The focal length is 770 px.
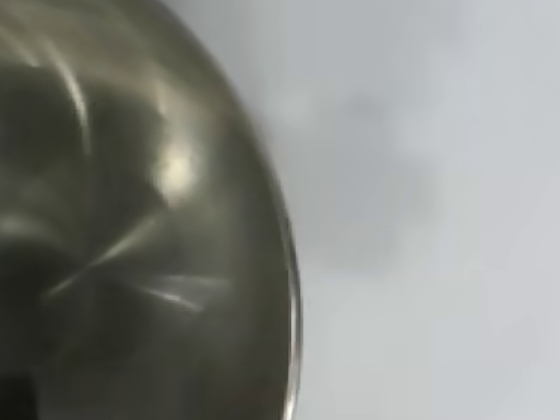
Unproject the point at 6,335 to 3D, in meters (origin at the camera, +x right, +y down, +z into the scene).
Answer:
(-0.083, 0.038, 0.236)

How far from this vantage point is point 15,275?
0.236 metres

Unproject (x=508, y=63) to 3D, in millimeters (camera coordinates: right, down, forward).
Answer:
(62, -40, 211)

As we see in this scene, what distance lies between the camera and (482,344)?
0.707 feet

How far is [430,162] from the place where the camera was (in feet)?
0.712

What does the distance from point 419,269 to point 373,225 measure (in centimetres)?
1.8

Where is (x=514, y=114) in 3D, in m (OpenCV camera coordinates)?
(0.064, -0.026, 0.211)

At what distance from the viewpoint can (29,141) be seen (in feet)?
0.756

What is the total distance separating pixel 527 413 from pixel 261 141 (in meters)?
0.108

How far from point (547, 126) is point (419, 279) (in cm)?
5.5

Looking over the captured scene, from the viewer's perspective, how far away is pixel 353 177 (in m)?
0.222

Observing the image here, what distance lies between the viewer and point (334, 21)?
0.222 meters

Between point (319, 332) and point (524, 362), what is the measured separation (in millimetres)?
58

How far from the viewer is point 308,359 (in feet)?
0.746

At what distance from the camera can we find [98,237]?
23.2cm

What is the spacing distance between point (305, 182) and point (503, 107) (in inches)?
2.33

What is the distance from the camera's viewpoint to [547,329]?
211 mm

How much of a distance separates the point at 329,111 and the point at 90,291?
8.9cm
